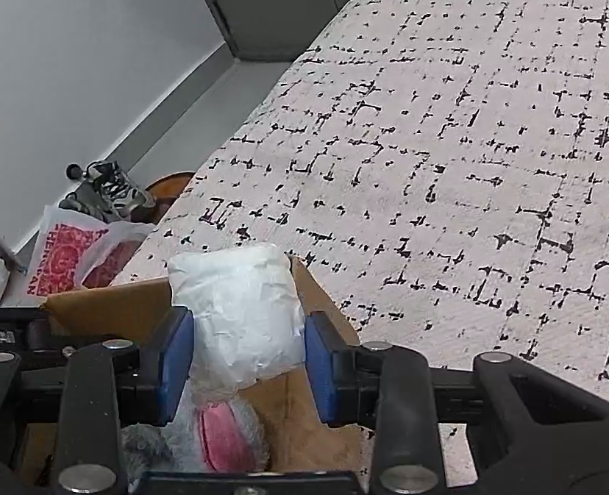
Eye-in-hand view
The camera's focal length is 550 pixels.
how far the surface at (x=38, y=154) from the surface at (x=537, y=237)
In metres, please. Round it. 1.26 metres
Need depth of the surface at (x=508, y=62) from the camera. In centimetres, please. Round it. 42 centimetres
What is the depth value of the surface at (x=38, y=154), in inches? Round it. 49 inches
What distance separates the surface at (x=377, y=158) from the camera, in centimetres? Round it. 40 centimetres
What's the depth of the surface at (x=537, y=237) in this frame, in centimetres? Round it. 30 centimetres
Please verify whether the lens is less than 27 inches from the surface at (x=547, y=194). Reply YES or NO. YES
